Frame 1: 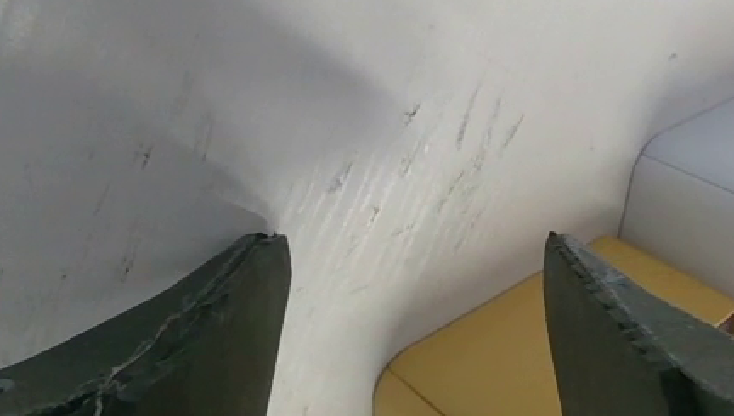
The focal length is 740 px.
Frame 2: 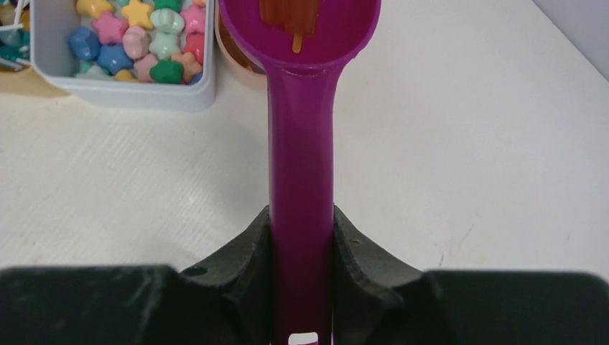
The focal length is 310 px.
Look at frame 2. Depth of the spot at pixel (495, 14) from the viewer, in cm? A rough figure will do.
32
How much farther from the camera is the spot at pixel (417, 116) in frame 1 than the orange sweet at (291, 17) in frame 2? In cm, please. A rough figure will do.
6
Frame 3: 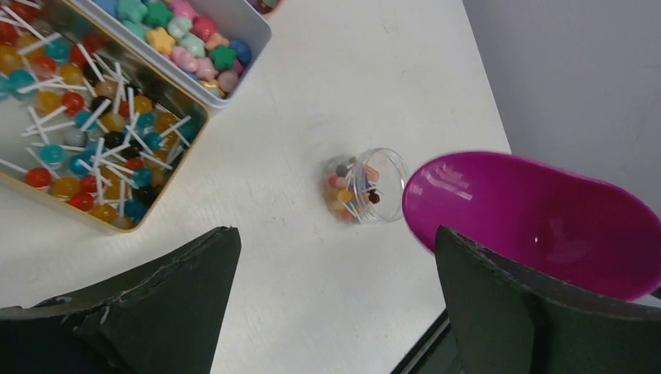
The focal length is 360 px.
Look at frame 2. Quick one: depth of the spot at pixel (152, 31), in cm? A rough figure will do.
24
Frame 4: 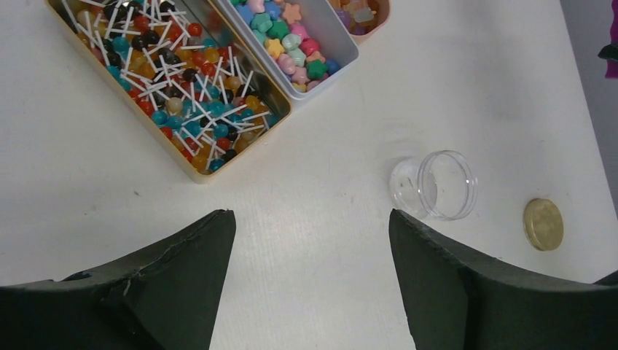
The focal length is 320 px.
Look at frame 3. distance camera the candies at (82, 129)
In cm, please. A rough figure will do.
26
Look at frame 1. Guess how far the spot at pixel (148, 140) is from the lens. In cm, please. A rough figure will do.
13
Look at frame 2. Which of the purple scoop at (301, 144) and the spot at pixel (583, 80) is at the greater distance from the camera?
spot at pixel (583, 80)
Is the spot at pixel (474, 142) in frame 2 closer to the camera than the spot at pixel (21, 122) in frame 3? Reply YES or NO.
NO
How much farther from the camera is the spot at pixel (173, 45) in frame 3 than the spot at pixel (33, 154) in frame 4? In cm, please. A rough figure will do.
5
